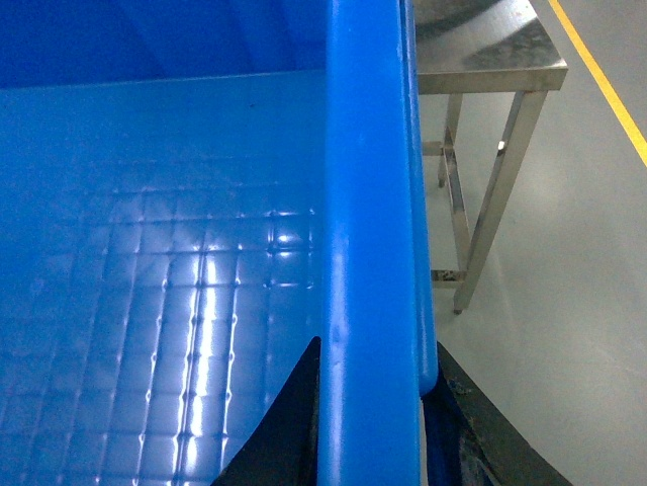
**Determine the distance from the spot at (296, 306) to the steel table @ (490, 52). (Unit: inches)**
About 24.5 inches

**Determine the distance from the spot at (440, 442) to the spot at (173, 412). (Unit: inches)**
About 7.0 inches

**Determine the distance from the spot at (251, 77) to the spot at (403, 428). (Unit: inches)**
About 10.6 inches

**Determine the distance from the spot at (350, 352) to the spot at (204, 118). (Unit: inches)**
About 9.8 inches

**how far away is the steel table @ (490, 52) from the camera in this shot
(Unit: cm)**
About 65.4 centimetres

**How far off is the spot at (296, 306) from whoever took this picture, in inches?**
About 8.9 inches

